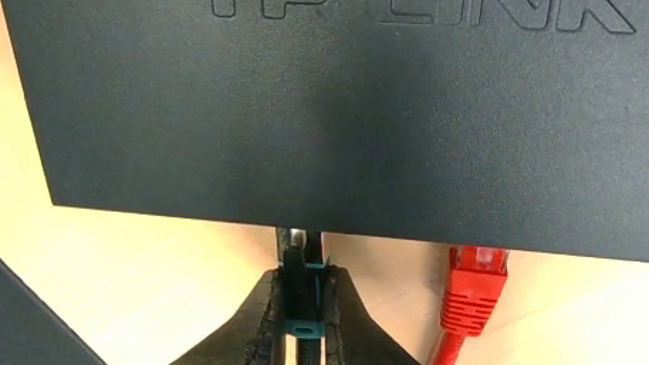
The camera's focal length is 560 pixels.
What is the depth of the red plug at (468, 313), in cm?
13.7
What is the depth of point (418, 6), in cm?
9.8
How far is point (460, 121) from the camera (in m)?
0.105
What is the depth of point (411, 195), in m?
0.113
